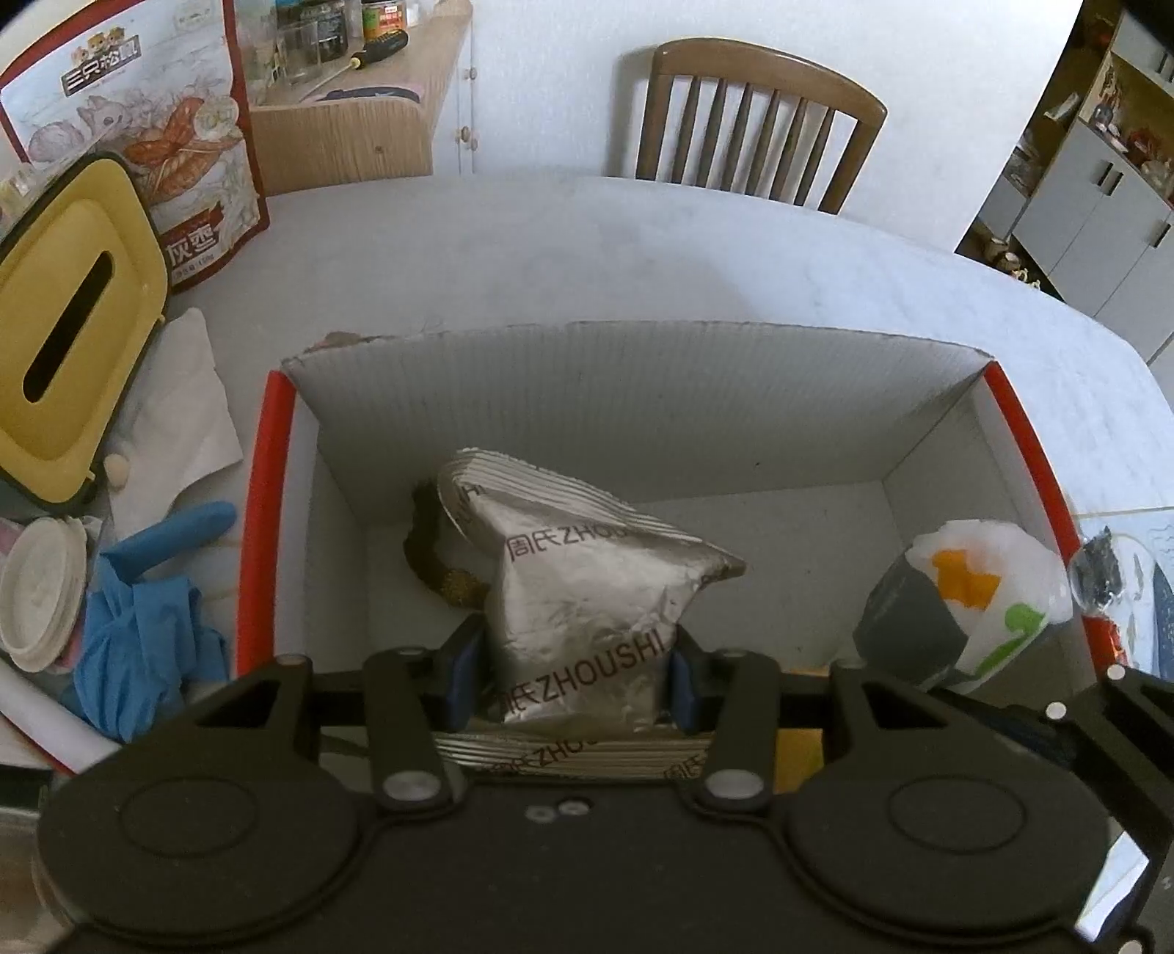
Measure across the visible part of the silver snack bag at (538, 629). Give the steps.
Actual size ~ 5.9 cm
Opposite edges: (500, 709), (605, 493)
Apparent size = sqrt((605 - 500)**2 + (709 - 493)**2) = 240 px
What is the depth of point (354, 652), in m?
0.173
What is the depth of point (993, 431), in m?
0.177
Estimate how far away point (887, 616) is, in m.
0.167
